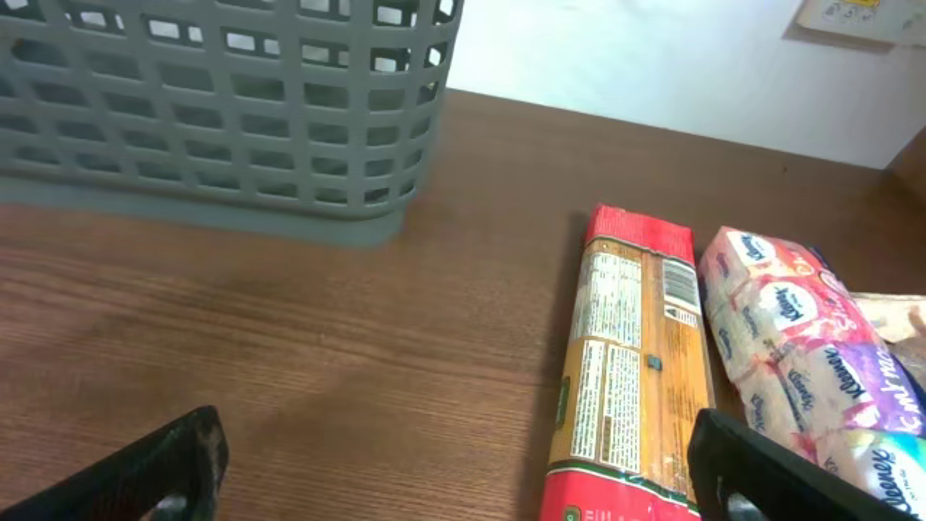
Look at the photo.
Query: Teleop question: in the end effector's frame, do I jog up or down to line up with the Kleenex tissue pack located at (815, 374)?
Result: down
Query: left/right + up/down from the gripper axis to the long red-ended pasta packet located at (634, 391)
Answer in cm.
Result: 9.3cm right, then 9.7cm down
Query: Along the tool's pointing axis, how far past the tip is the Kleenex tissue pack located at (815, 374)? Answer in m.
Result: 0.129m
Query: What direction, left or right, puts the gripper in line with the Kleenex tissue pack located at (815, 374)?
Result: right
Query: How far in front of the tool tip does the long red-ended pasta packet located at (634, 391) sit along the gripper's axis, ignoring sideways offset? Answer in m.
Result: 0.126m
